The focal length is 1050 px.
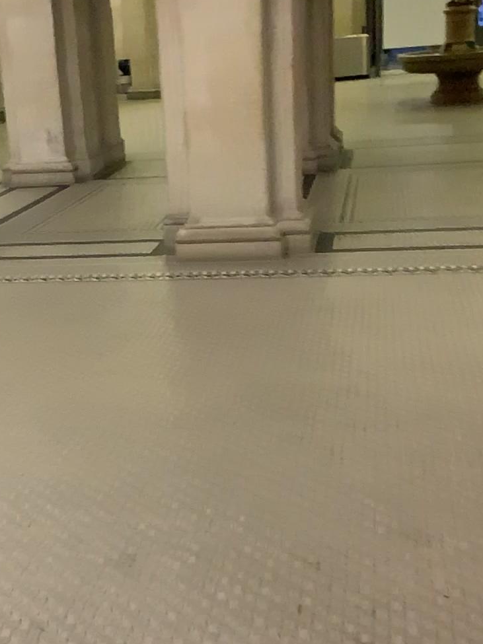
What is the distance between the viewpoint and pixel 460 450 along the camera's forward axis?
150 inches

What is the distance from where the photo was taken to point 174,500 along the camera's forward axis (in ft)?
11.5

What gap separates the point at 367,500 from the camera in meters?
3.46

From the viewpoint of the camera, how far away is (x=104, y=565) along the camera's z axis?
308 centimetres

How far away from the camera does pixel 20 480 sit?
3683 mm

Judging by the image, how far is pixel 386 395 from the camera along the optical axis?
437cm

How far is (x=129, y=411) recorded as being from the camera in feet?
14.1

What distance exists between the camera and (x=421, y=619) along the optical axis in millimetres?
2760
